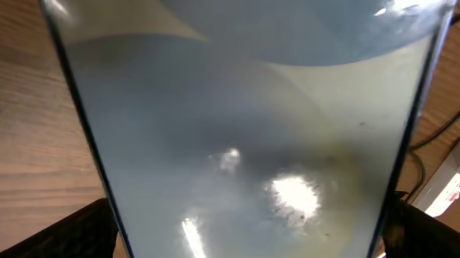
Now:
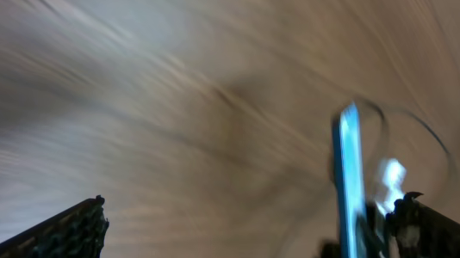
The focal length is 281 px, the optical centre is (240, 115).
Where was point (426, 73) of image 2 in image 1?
out of view
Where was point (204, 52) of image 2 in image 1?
out of view
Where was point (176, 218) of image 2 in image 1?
[69, 180]
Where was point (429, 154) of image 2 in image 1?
out of view
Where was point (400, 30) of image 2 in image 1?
out of view
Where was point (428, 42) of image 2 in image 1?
out of view
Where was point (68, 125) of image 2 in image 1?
out of view
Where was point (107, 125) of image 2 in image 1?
out of view
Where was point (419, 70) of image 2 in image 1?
out of view
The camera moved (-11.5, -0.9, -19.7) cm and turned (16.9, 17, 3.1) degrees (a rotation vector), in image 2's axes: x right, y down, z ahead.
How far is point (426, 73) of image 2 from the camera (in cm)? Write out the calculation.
In image 1: out of view, so can't triangulate
Estimated depth ≈ 66.3 cm
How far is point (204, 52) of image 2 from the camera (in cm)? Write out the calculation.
In image 1: out of view, so can't triangulate
Estimated depth ≈ 31.5 cm
